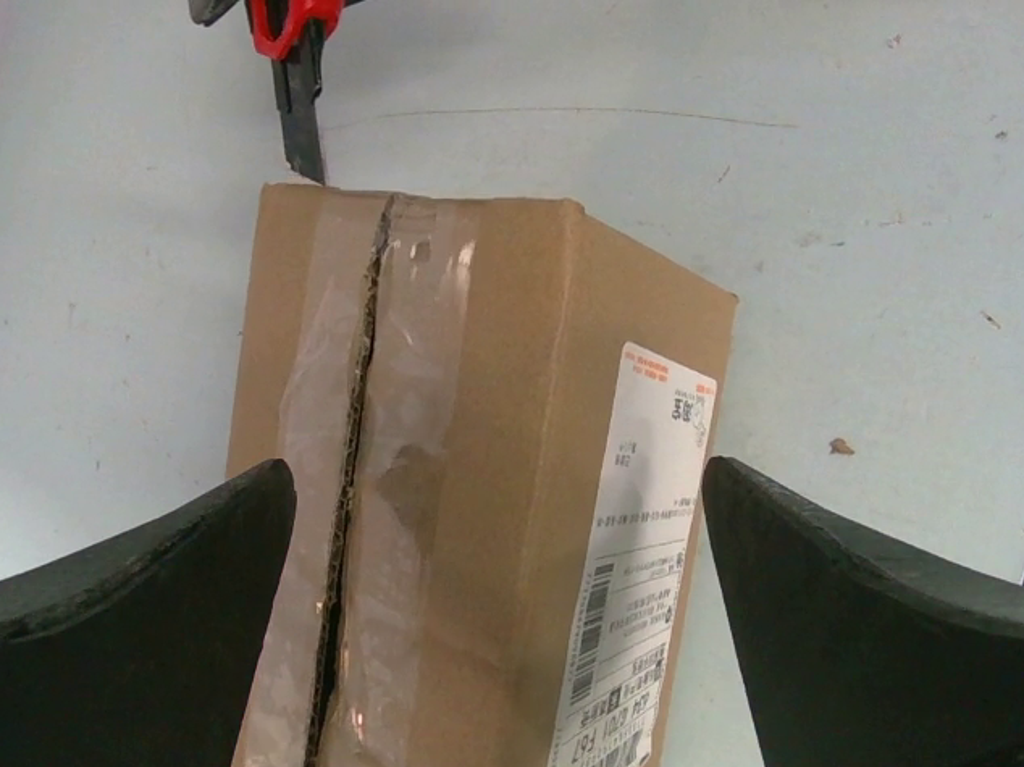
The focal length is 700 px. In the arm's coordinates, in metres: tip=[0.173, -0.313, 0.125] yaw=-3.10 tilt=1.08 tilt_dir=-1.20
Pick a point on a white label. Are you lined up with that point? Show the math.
White label: at (663, 396)
Where the gripper would land if lowered vertically: (497, 471)
Offset right in the image ≈ 0.022 m
Offset up in the image ≈ 0.018 m
Image right, in the arm's axes = (cos(yaw), sin(yaw)) = (cos(-3.10), sin(-3.10)) = (-0.999, -0.042)
Image up, in the arm's axes = (-sin(yaw), cos(yaw)) = (0.042, -0.999)
Move = offset right × image right + offset up × image up = 0.022 × (-0.999, -0.042) + 0.018 × (0.042, -0.999) = (-0.021, -0.019) m
New position = tip + move = (0.173, -0.313) + (-0.021, -0.019) = (0.152, -0.332) m
Distance to move = √((-0.021)² + (-0.019)²) = 0.028 m
Lined up (within 0.02 m)? 0.028 ≥ 0.02, so no
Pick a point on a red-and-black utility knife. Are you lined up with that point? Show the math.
Red-and-black utility knife: at (296, 73)
Where the gripper would land if lowered vertically: (497, 471)
Offset right in the image ≈ -0.054 m
Offset up in the image ≈ 0.100 m
Image right, in the arm's axes = (cos(yaw), sin(yaw)) = (cos(-3.10), sin(-3.10)) = (-0.999, -0.042)
Image up, in the arm's axes = (-sin(yaw), cos(yaw)) = (0.042, -0.999)
Move = offset right × image right + offset up × image up = -0.054 × (-0.999, -0.042) + 0.100 × (0.042, -0.999) = (0.058, -0.098) m
New position = tip + move = (0.173, -0.313) + (0.058, -0.098) = (0.231, -0.411) m
Distance to move = √(0.058² + (-0.098)²) = 0.114 m
Lined up (within 0.02 m)? 0.114 ≥ 0.02, so no
